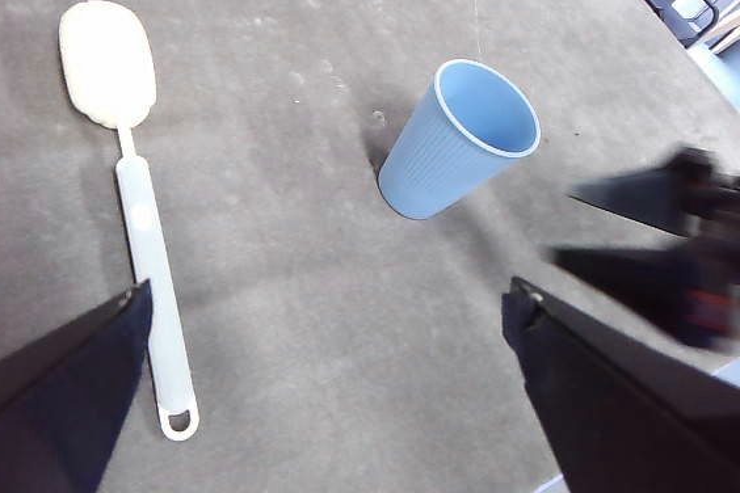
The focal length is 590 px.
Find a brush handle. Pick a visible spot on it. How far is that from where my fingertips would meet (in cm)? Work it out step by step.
Where the fingertips would meet: pixel (329, 299), depth ≈ 13.3 cm
Brush handle: pixel (167, 348), depth ≈ 32.3 cm
Ahead = object depth − fingertip depth = 32.3 − 13.3 = 19.0 cm
Right of the fingertips ≈ -8.8 cm
Down from the fingertips ≈ 6.5 cm
Total distance = √(ahead² + right² + down²) = √(19.0² + (-8.8)² + 6.5²) = 21.9 cm
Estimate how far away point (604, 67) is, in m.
0.743
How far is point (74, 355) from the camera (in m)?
0.098
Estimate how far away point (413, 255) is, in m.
0.441
